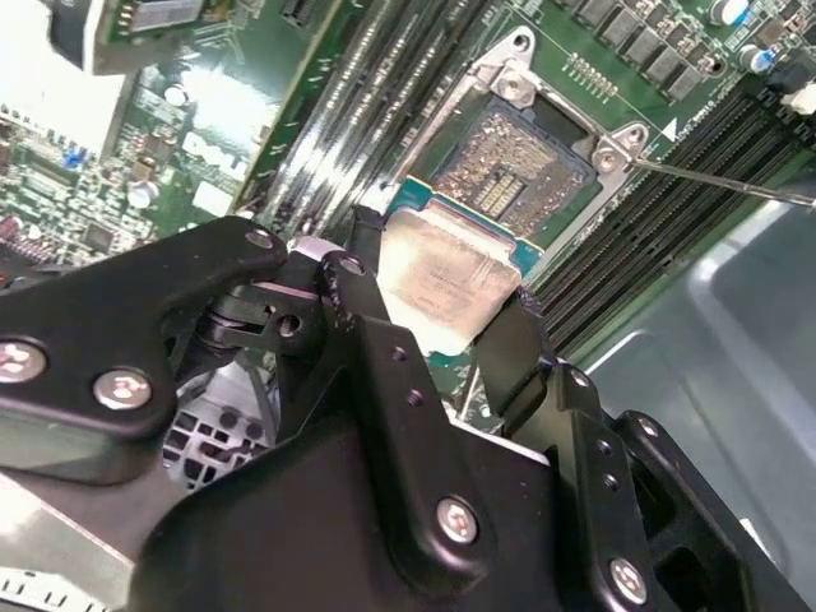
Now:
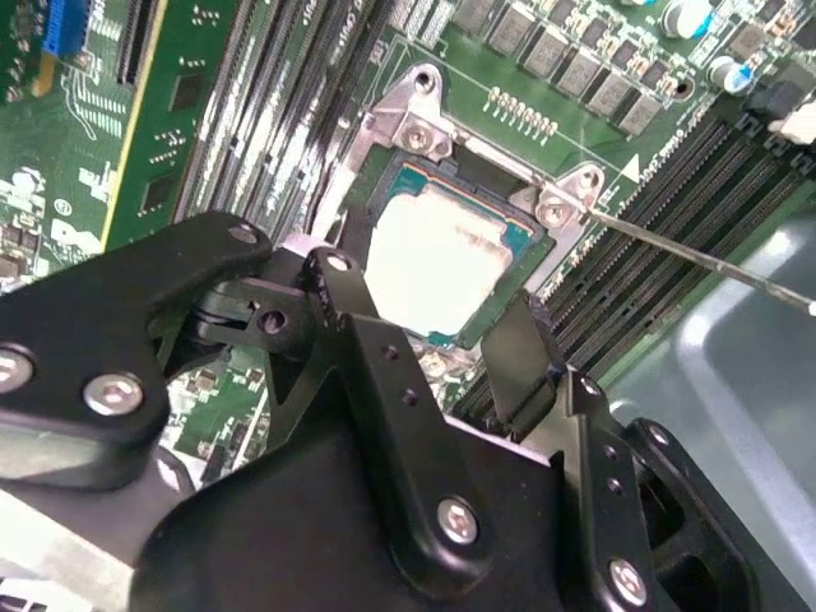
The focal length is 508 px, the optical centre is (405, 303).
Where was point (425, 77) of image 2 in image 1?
[521, 39]
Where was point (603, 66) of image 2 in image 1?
[661, 42]
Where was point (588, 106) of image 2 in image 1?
[645, 74]
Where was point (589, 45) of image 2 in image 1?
[651, 25]
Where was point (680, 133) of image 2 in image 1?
[711, 103]
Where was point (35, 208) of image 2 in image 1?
[175, 121]
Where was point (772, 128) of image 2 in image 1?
[783, 101]
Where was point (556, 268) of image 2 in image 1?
[598, 210]
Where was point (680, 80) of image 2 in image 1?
[716, 60]
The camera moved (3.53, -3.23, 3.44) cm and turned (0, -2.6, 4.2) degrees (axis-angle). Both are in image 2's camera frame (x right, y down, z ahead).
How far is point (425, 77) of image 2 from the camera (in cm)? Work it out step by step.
In image 1: (521, 39)
Lens distortion: small
Corrected for the turn = (521, 39) rotated by (0, 2.6, -4.2) degrees = (526, 27)
Parallax in x = 526 - 425 = 101 px
Pixels from centre = 526 - 405 = 121 px
Depth = (focal length * move right - pixels from centre * move ahead) / parallax = (508 * 3.53 - 121 * 3.44) / 101 = (1793.24 - 416.24) / 101 = 1377 / 101 = 13.6 cm
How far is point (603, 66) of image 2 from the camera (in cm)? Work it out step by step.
In image 1: (661, 42)
Lens distortion: small
Corrected for the turn = (661, 42) rotated by (0, 2.6, -4.2) degrees = (670, 17)
Parallax in x = 670 - 603 = 67 px
Pixels from centre = 670 - 405 = 265 px
Depth = (focal length * move right - pixels from centre * move ahead) / parallax = (508 * 3.53 - 265 * 3.44) / 67 = (1793.24 - 911.6) / 67 = 881.64 / 67 = 13.2 cm
